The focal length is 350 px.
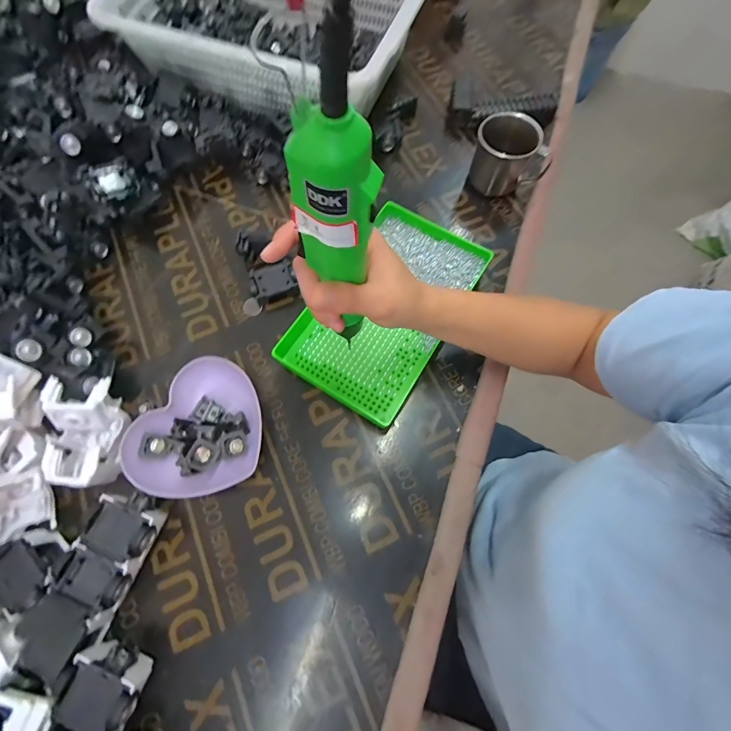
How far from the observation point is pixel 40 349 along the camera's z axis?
346mm

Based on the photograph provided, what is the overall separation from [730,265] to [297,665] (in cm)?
157.5

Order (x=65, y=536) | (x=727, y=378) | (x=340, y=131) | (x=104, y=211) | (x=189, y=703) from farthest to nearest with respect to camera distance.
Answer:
1. (x=104, y=211)
2. (x=65, y=536)
3. (x=189, y=703)
4. (x=727, y=378)
5. (x=340, y=131)

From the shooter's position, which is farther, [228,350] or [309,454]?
[228,350]

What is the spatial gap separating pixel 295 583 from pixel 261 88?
0.605 metres

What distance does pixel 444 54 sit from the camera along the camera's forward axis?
612 mm

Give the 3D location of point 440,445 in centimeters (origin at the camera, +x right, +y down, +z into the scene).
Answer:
(8.1, 8.6, 38.0)

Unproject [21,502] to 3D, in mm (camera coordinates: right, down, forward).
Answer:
(-340, 136, 348)

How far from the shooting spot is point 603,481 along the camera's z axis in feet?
0.812

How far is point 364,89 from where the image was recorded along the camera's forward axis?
0.413m

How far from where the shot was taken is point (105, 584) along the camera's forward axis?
0.308m

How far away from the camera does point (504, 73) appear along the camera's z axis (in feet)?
1.905

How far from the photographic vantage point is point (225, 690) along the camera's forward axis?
1.033 ft

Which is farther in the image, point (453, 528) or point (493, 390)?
point (493, 390)

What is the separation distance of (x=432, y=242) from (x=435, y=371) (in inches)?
6.33

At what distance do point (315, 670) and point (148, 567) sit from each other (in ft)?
0.613

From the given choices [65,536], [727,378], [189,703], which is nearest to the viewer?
[727,378]

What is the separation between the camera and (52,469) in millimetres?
340

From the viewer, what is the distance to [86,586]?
308 mm

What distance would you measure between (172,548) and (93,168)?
46.9 cm

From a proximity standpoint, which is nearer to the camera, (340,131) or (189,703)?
(340,131)

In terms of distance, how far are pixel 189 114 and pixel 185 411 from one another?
1.410 ft

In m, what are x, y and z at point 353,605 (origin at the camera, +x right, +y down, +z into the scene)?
(-0.011, 0.228, 0.334)
